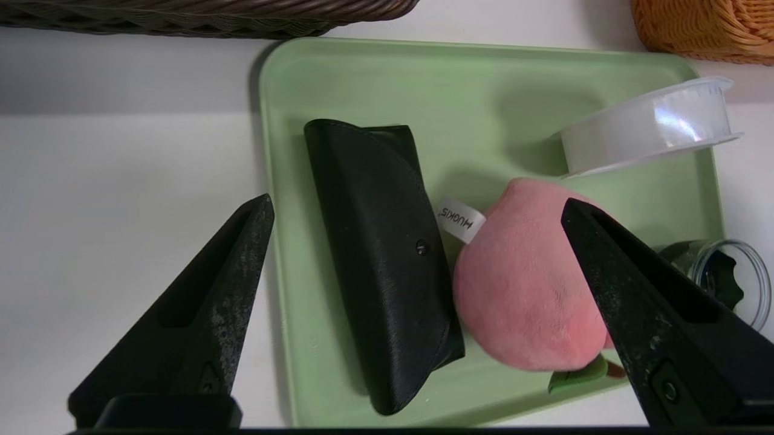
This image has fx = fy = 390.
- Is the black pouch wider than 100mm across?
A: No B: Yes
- A: No
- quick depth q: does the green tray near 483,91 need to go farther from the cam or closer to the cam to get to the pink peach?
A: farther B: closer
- B: closer
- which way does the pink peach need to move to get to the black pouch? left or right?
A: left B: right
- A: left
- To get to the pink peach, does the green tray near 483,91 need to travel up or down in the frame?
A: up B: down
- B: down
